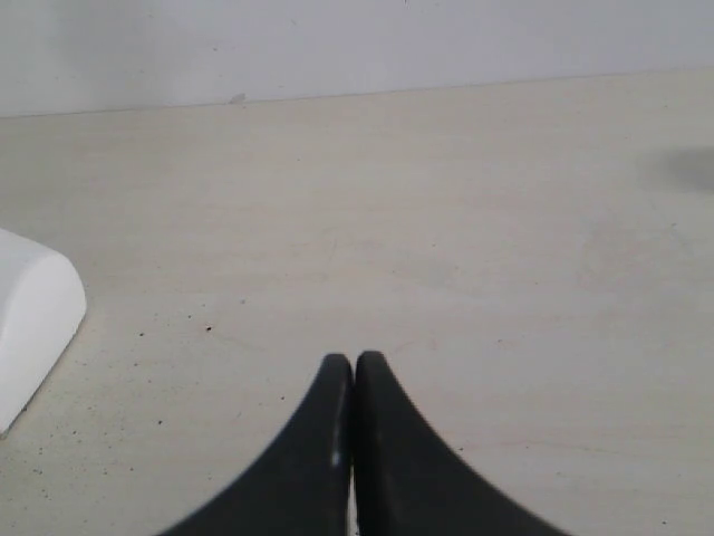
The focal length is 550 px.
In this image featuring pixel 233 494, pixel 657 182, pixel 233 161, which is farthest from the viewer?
pixel 233 161

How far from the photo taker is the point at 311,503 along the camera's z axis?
0.214 feet

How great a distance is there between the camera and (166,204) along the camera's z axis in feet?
1.681

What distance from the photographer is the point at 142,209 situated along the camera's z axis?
1.672 feet

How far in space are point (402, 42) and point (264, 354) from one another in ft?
1.342

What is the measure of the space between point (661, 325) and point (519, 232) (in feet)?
0.394

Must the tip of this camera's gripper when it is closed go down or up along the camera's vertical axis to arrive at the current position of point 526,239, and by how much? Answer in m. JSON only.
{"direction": "up", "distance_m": 0.036}

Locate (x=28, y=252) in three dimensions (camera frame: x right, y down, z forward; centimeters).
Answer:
(-20.6, 0.5, 35.0)

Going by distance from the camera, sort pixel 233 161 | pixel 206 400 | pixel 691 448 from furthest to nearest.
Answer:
pixel 233 161 → pixel 206 400 → pixel 691 448

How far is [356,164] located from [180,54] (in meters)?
0.274

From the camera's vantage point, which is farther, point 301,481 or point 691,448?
point 691,448

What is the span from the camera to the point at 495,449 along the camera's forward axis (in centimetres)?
28.4

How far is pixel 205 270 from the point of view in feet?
1.402

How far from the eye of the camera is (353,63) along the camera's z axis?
0.634m

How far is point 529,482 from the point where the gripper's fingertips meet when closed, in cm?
19.0

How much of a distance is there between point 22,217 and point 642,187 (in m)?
0.552

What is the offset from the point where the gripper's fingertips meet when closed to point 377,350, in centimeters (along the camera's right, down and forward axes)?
(1.4, 3.4, 22.4)

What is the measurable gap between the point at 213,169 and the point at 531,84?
37.2 cm

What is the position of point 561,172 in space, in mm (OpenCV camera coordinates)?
(181, -63, 484)

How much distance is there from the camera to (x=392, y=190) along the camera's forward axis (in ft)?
1.608

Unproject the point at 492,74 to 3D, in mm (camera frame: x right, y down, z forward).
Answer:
(156, -194, 628)

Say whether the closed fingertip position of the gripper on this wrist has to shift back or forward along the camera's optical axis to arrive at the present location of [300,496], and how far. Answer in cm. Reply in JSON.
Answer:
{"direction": "back", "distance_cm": 5.3}

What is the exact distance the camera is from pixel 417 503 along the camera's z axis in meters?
0.065

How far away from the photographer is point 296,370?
0.339 metres

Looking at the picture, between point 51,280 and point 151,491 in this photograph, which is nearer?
point 151,491

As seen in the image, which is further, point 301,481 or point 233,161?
point 233,161

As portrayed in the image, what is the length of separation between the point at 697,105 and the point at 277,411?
1.678ft
